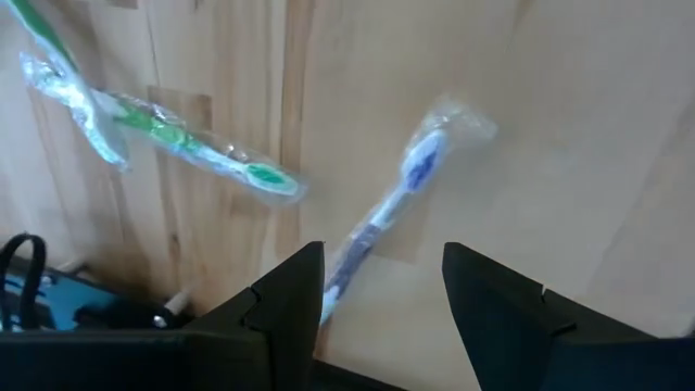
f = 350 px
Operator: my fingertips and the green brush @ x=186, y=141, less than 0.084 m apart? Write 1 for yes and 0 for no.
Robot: 0
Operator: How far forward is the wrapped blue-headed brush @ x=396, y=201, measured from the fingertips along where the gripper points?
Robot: 8.9 cm or so.
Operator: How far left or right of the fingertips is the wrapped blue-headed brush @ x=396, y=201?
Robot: From here, 1.6 cm to the right.
